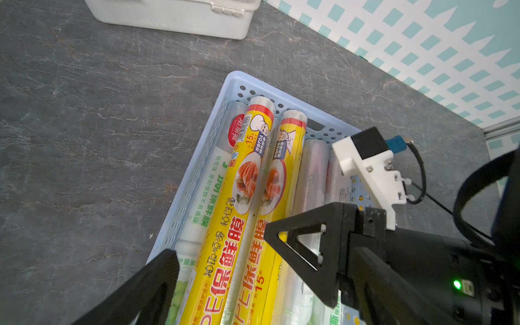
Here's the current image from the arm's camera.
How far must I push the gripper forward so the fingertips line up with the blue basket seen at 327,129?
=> 21.3 cm
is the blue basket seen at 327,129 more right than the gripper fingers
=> yes
